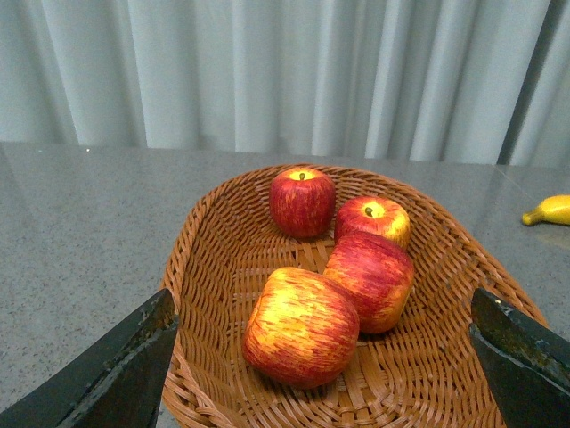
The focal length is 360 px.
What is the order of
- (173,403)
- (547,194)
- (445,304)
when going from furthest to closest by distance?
(547,194) > (445,304) > (173,403)

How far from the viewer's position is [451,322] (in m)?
0.265

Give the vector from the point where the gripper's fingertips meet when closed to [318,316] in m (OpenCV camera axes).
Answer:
(0.010, 0.033, 0.095)

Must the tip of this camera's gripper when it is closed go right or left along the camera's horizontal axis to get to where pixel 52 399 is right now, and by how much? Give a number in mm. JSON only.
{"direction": "left", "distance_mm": 48}

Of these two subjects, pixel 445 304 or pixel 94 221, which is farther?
pixel 94 221

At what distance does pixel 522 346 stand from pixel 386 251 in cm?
17.0

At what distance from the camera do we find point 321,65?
0.576m

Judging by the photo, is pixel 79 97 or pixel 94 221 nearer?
pixel 94 221

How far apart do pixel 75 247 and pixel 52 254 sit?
0.021 metres

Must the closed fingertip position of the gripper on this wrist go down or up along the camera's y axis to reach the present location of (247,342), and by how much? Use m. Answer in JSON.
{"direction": "down", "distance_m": 0.049}

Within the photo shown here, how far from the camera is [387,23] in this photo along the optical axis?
0.544 m

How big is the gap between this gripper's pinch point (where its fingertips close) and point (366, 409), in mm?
155

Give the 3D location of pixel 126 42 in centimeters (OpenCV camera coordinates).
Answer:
(-27.1, -30.4, 60.5)

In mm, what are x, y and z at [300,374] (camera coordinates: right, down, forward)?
(9, 87, 198)

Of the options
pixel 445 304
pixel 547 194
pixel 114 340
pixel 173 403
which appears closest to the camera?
pixel 114 340

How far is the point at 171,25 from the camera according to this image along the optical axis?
563mm

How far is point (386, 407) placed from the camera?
0.218m

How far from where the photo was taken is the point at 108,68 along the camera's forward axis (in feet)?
2.047

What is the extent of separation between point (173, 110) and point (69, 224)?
29.3 cm

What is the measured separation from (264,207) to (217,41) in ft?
1.172

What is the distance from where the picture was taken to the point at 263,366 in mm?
202

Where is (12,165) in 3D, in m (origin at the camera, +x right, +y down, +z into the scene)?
(-0.445, -0.088, 0.575)

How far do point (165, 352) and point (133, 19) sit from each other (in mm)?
607

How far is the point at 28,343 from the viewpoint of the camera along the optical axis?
0.267 metres

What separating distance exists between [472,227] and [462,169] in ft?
0.707

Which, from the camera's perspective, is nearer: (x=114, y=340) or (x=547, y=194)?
(x=114, y=340)

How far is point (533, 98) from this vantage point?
590 millimetres
